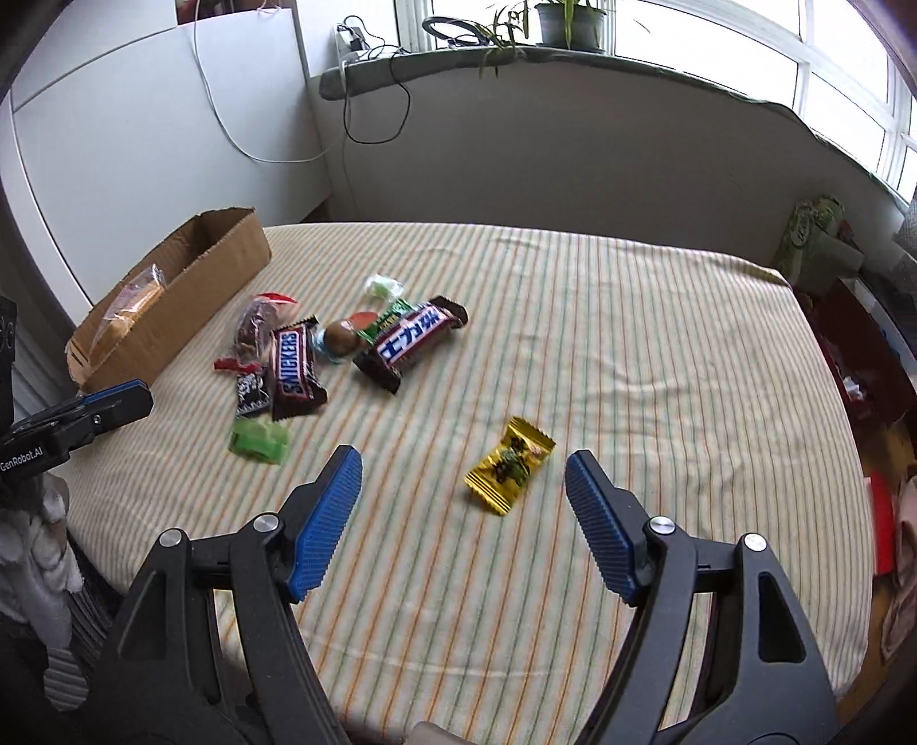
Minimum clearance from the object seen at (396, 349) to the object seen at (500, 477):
0.072 m
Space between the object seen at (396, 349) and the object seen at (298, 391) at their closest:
0.025 m
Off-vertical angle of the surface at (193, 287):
10°
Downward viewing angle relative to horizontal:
51°
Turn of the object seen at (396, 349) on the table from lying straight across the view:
48°
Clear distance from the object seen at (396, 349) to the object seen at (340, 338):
0.016 m
